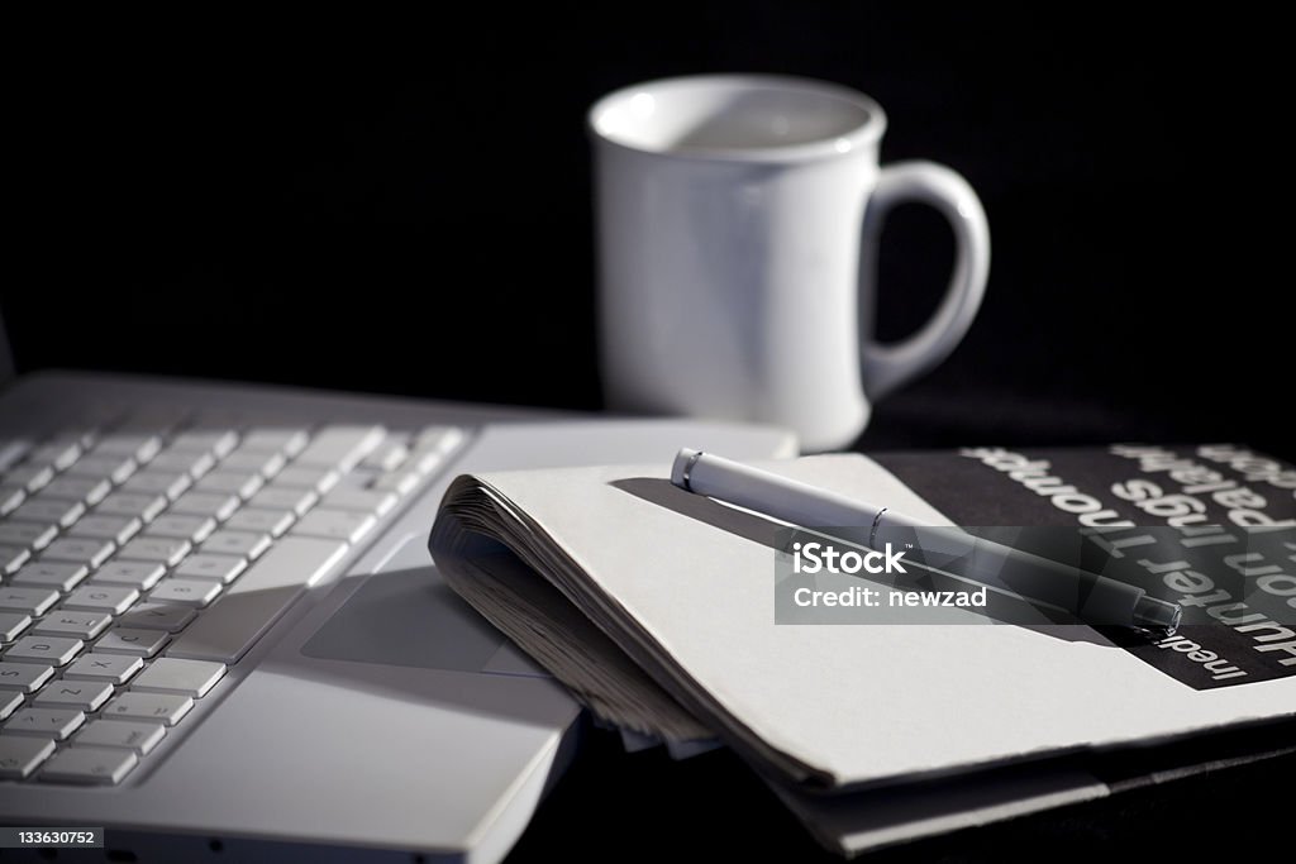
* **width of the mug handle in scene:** 3.7 cm
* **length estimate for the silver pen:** 12.5 cm
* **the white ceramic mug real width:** 11.6 cm
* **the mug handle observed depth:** 58.4 cm
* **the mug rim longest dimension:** 8.7 cm
